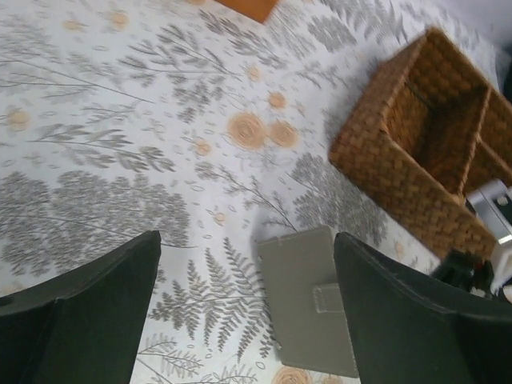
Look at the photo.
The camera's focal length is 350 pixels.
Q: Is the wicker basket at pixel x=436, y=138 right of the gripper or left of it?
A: right
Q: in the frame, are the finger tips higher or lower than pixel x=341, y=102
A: lower
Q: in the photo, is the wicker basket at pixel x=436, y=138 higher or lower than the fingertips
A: higher
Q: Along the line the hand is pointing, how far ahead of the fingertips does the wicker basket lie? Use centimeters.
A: ~25 cm
